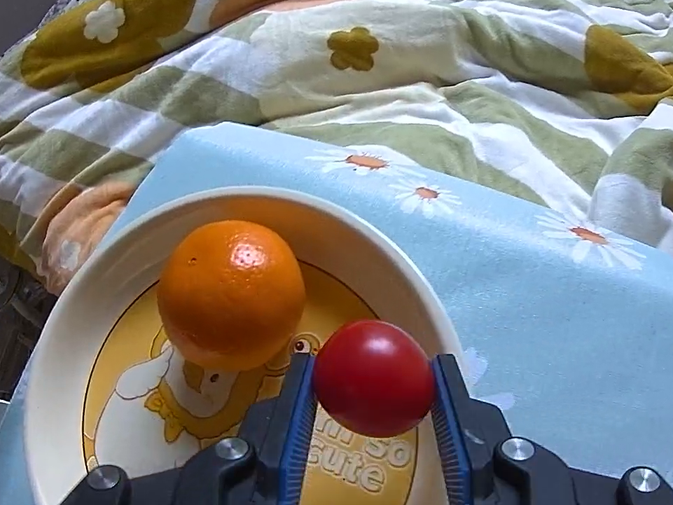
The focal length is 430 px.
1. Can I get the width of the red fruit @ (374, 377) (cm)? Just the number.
3.1
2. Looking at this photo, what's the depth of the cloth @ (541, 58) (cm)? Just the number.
47.0
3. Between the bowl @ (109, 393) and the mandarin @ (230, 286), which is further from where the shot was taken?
bowl
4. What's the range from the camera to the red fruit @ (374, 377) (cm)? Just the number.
9.8
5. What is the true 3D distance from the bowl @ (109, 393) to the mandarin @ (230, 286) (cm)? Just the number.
10.7
